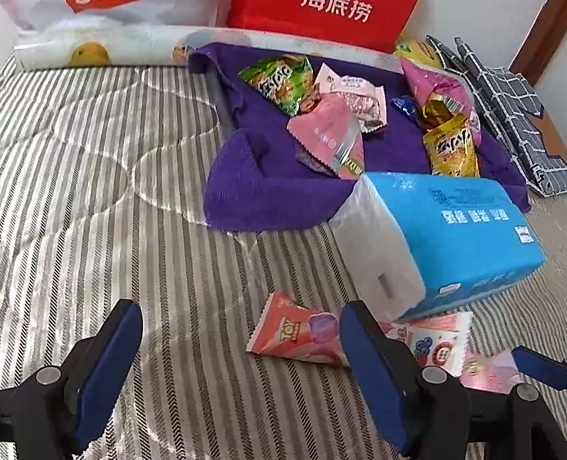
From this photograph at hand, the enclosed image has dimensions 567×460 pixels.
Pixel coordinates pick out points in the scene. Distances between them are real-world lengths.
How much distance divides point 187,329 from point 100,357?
99mm

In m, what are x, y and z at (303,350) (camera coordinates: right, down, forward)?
(0.012, 0.062, 0.174)

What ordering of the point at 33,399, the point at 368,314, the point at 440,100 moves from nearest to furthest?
the point at 33,399 < the point at 368,314 < the point at 440,100

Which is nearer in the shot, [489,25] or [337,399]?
[337,399]

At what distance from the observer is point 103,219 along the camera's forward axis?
0.199 m

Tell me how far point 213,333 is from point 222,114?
179 mm

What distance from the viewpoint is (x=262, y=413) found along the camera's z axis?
15.6 cm

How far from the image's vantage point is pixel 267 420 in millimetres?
155

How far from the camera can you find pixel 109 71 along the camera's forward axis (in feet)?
0.985

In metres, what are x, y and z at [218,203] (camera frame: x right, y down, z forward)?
(-0.039, -0.016, 0.210)

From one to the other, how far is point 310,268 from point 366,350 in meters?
0.127

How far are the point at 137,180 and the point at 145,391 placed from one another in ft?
0.476

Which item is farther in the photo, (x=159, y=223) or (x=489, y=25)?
(x=489, y=25)

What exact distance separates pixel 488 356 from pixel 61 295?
11.36 inches

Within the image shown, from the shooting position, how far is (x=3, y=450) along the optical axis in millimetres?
99

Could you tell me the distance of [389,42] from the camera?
0.430m

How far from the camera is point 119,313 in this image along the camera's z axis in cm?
9.7

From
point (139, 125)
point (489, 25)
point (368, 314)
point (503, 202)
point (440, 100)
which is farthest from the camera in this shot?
point (489, 25)

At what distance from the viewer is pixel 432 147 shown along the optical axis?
1.095ft

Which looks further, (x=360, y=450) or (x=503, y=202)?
(x=503, y=202)

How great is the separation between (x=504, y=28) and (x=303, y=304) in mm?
763

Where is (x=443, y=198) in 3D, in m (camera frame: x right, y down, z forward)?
(0.104, -0.019, 0.209)

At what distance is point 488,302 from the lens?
25.1 centimetres
